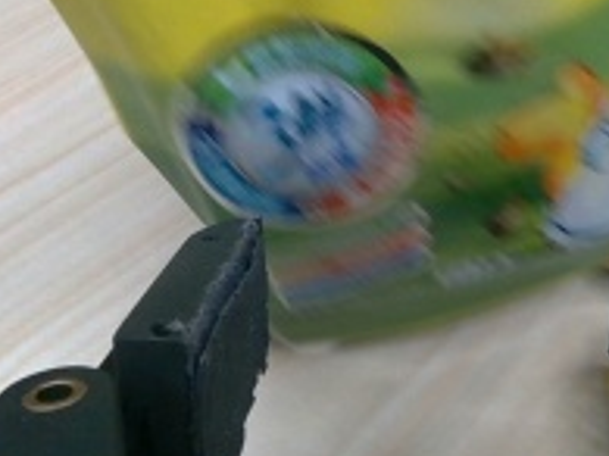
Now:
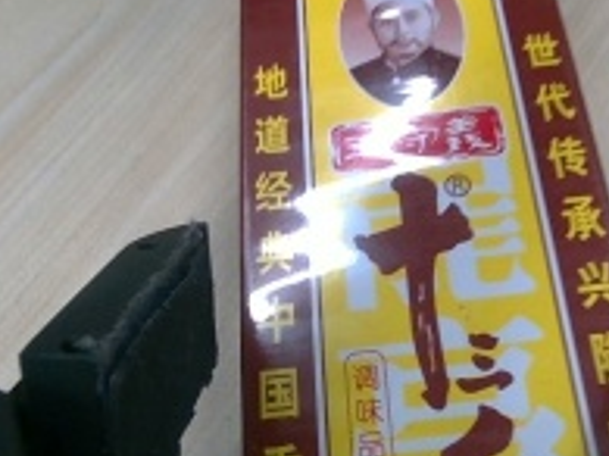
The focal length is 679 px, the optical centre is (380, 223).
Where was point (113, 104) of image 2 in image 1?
[474, 423]
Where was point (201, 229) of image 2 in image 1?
on the gripper
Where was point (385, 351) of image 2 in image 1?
out of view
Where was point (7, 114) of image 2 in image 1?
[380, 412]
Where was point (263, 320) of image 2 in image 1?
out of view
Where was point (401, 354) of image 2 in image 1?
out of view
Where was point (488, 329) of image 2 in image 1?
out of view
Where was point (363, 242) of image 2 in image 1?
out of view
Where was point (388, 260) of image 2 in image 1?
out of view
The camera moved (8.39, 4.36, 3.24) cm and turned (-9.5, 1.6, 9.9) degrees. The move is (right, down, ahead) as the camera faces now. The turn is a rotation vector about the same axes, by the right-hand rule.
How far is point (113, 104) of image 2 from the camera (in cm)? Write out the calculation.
Same point in image 1: (474, 423)
Lens distortion: small
With the camera's turn undone = (474, 423) rotated by (9.5, -1.6, -9.9) degrees = (474, 289)
Parallax in x = 474 - 113 = 361 px
Pixels from centre = 474 - 380 = 94 px
Depth = (focal length * move right - pixels from centre * move ahead) / parallax = (679 * 8.39 - 94 * 3.24) / 361 = (5696.81 - 304.56) / 361 = 5392.25 / 361 = 14.9 cm
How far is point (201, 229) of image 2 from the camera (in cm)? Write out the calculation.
Same point in image 1: it moves with the camera, so can't triangulate
Estimated depth ~ 11.0 cm
